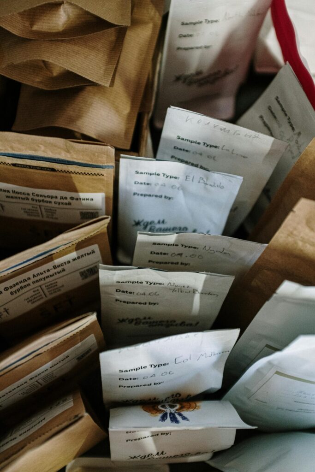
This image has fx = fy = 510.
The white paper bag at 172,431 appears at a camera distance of 373 millimeters.
